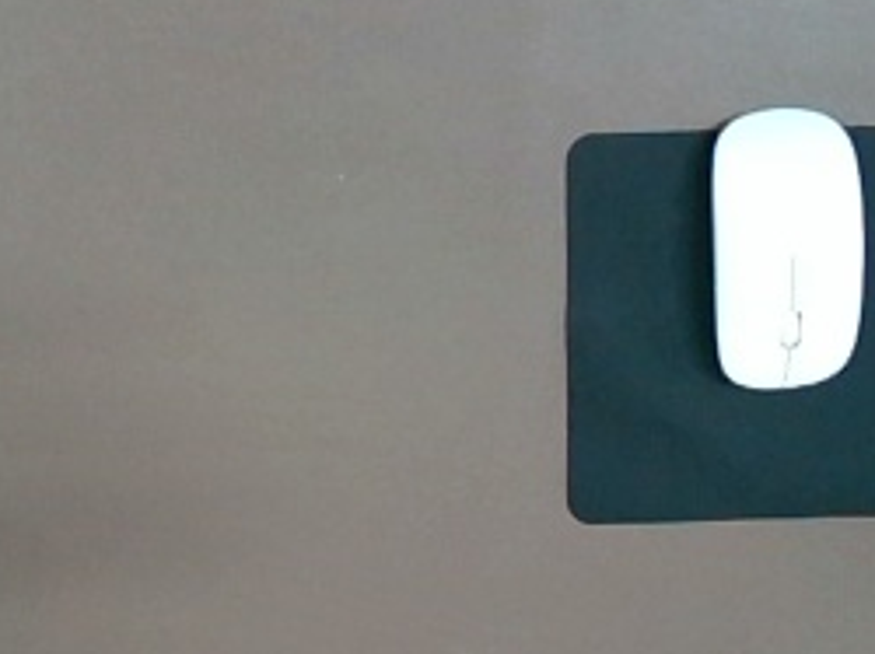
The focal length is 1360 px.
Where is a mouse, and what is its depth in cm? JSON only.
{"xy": [782, 162], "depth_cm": 52.8}
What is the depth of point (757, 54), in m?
0.537
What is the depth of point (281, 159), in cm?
54.4
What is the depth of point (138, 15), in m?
0.535
